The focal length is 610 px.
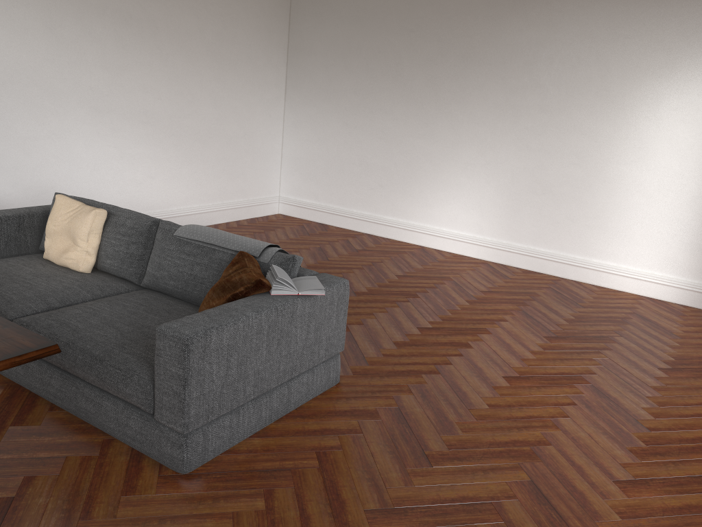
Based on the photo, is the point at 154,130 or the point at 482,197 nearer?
the point at 154,130

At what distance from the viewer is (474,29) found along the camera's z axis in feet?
21.4

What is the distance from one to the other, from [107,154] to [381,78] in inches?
127

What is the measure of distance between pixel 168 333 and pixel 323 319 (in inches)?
39.4

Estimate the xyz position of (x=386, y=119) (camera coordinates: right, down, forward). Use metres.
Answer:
(0.42, -1.88, 7.29)

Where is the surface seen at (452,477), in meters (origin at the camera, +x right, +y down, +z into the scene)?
(0.47, 0.93, 2.81)

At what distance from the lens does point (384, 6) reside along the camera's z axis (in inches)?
276

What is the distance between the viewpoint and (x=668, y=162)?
5.77 meters

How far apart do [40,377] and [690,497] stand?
323 cm

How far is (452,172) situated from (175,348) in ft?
16.6

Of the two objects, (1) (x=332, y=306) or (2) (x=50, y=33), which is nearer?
(1) (x=332, y=306)

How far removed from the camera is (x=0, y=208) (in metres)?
5.23

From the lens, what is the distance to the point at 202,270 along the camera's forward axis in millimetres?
3557

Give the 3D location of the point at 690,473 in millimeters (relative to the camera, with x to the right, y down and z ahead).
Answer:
(1692, 980, 3027)

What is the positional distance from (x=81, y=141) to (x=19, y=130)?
1.96ft

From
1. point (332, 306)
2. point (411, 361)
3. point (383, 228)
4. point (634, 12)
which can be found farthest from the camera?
point (383, 228)

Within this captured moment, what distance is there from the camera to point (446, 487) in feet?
8.97

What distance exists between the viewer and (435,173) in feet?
23.2

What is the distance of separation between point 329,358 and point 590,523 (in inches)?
62.0

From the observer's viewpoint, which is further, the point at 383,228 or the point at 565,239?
the point at 383,228

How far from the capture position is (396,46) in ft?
23.1

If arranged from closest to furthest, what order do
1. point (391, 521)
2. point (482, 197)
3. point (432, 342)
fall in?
1. point (391, 521)
2. point (432, 342)
3. point (482, 197)

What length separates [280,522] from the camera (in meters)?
2.41
